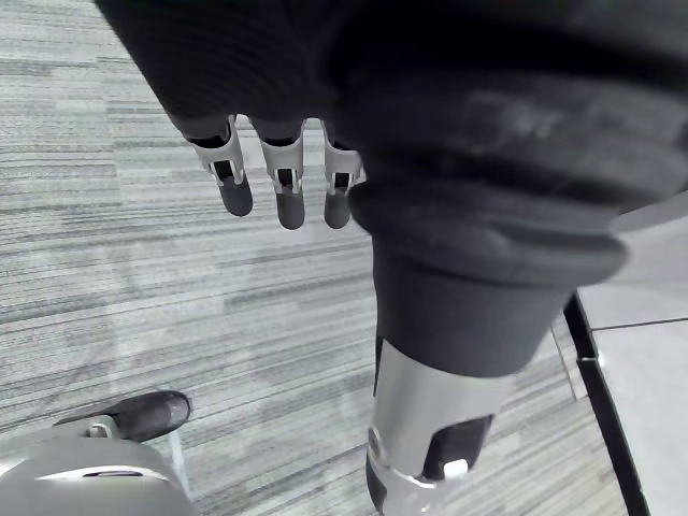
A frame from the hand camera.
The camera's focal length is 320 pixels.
If I'm looking through this camera, how far away is the surface at (x=555, y=478)?
Answer: Depth: 767 millimeters.
farther from camera: the surface at (x=473, y=376) or the surface at (x=58, y=79)?
Answer: The surface at (x=58, y=79) is further away.
What is the distance between the camera and the surface at (x=649, y=343)?
Answer: Approximately 796 millimeters.
How far off is the surface at (x=324, y=382) from whoever took this picture?
Answer: Maybe 615 millimeters.
What's the depth of the surface at (x=217, y=290) in this frame?
Answer: Depth: 582 millimeters.
Guess how far the surface at (x=452, y=132) is from the lens.
Answer: It's about 45 millimeters away.
